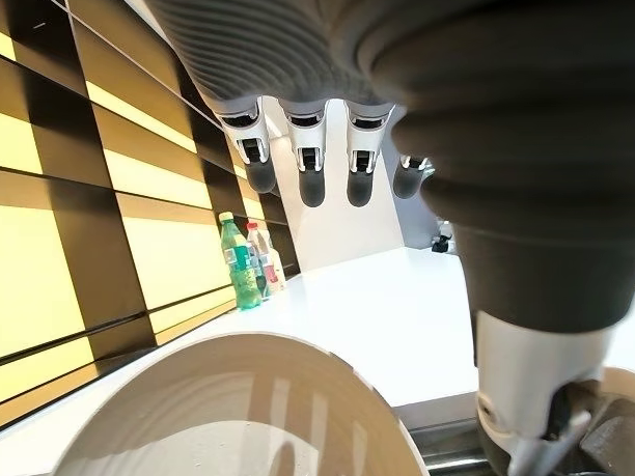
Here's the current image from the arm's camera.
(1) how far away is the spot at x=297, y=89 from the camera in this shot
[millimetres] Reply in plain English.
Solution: The spot at x=297, y=89 is at a depth of 96 millimetres.
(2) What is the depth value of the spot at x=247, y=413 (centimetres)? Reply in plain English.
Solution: The spot at x=247, y=413 lies at roughly 18 centimetres from the camera.
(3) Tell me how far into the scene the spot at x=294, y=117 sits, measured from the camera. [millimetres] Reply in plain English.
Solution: Seen from the camera, the spot at x=294, y=117 lies at a depth of 160 millimetres.
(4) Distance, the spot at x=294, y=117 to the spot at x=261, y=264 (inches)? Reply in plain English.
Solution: The spot at x=294, y=117 and the spot at x=261, y=264 sit about 31 inches from each other.
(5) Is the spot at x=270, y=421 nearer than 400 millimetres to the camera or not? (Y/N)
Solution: Y.
